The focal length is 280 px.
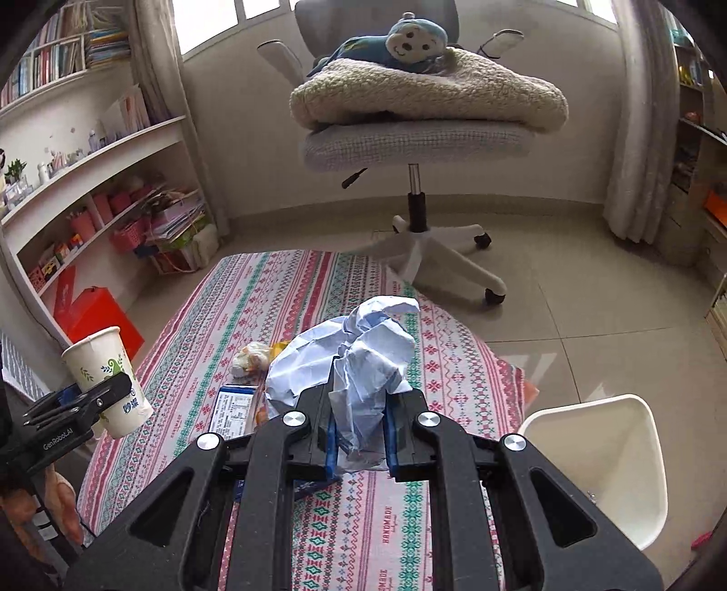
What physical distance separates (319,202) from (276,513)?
1359mm

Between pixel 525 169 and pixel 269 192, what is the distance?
4.019 feet

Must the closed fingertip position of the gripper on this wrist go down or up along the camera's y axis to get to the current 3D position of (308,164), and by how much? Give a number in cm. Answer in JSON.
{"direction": "up", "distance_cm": 27.5}

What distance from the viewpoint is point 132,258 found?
1.131 meters

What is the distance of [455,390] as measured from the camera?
313 millimetres

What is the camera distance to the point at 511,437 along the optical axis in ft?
0.211

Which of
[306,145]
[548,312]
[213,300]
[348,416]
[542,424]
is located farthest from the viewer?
[548,312]

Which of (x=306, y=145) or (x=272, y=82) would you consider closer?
(x=306, y=145)

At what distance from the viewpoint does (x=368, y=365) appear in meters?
0.094

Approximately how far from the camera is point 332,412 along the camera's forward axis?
8.3cm

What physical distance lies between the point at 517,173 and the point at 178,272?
1.748 metres

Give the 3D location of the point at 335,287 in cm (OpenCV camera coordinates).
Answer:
(-5.0, -1.9, 49.6)

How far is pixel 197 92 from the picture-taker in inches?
35.28

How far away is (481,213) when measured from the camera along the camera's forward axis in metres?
1.182

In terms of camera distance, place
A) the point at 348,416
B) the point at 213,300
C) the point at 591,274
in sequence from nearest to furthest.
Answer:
the point at 348,416, the point at 213,300, the point at 591,274

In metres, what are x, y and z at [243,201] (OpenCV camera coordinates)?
(-0.627, -0.502, 1.311)

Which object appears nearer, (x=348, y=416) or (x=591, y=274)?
(x=348, y=416)

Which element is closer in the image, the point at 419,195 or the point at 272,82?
the point at 419,195

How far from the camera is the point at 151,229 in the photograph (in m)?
1.017

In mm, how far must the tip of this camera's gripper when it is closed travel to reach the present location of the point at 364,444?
43

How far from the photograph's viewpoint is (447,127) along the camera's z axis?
1.297 feet

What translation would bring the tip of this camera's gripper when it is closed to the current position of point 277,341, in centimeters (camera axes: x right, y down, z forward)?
(-13.5, 3.1, 29.0)

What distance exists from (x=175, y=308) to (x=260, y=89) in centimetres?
103.2

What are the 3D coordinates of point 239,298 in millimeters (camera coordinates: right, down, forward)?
(-245, 2, 514)

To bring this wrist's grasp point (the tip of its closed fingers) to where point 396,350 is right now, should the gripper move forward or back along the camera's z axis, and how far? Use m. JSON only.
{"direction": "back", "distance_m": 0.030}

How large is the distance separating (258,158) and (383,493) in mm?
1359

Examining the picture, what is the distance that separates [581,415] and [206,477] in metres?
0.381
